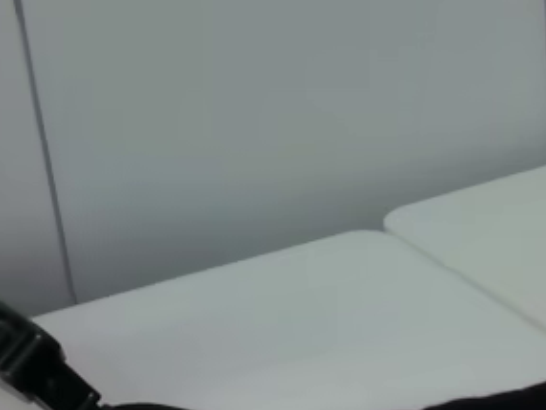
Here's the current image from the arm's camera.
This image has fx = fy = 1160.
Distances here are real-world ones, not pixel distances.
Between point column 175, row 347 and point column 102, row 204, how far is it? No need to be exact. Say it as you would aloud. eighteen centimetres
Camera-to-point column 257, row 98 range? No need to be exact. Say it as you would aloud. eighty-six centimetres
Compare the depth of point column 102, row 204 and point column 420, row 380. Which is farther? point column 102, row 204
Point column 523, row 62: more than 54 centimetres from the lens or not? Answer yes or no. yes
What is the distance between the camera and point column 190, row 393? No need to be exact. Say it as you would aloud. sixty-six centimetres
